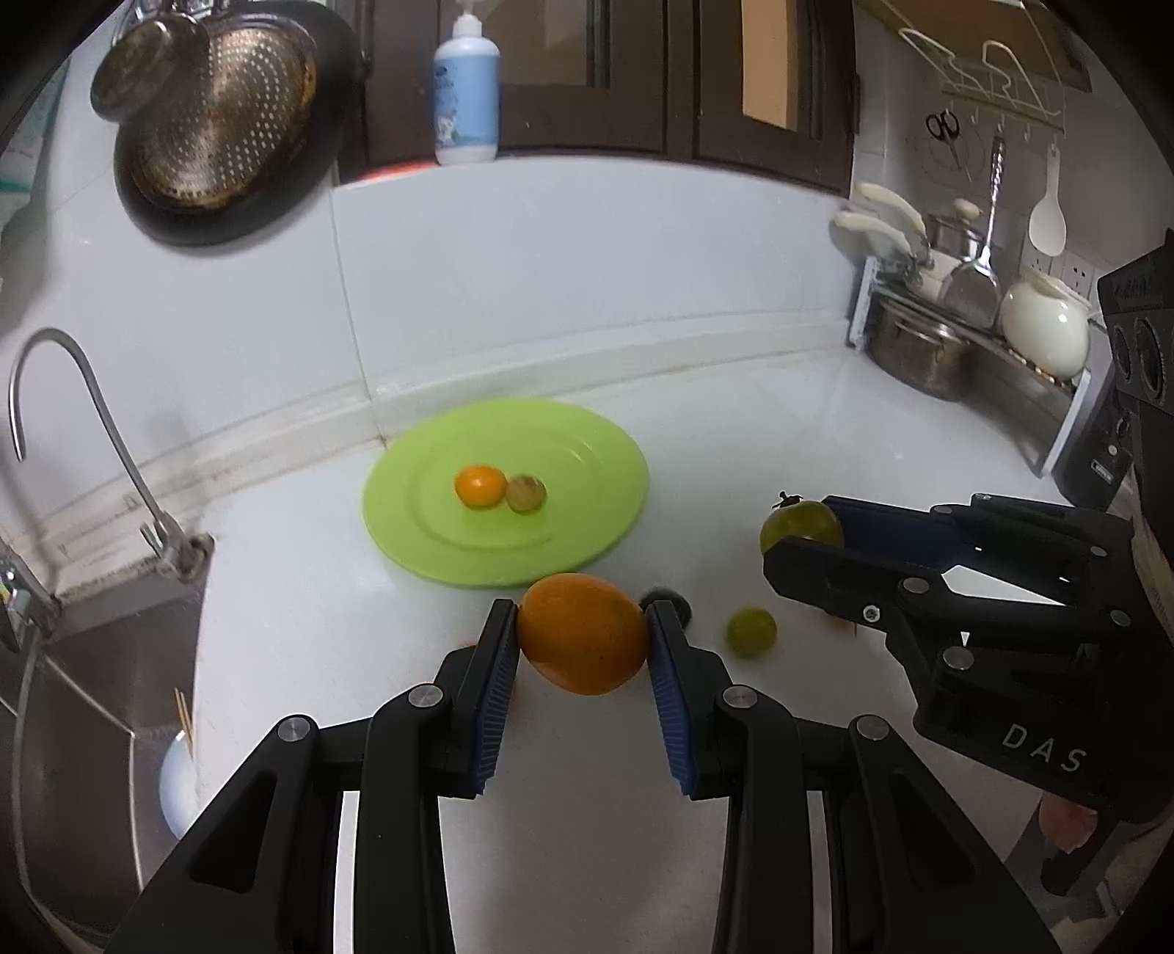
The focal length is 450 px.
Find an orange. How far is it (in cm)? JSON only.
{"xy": [580, 630], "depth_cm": 10.2}
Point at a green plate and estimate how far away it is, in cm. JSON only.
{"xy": [593, 468], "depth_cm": 35.5}
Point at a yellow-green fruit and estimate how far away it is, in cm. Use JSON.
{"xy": [752, 630], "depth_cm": 22.8}
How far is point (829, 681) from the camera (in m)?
0.219
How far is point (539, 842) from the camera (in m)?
0.161
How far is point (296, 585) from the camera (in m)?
0.271
